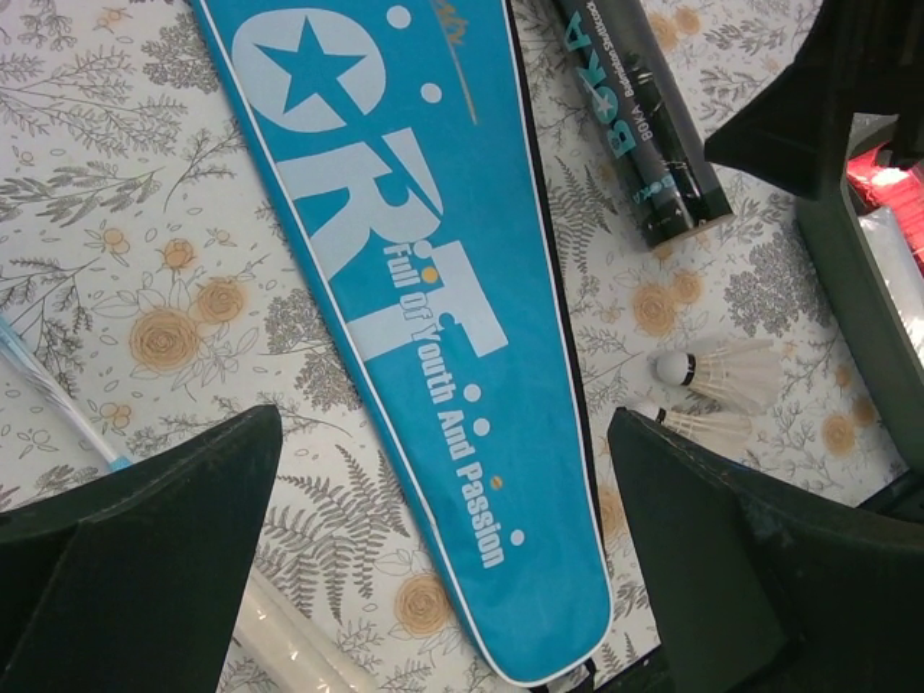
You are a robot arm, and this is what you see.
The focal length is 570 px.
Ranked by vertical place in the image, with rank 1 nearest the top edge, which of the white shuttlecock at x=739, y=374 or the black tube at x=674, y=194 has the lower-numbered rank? The black tube.
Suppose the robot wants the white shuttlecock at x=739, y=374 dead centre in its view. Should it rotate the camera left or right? Right.
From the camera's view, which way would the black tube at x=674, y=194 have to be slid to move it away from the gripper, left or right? Right.
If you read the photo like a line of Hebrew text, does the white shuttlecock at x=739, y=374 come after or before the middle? Before.
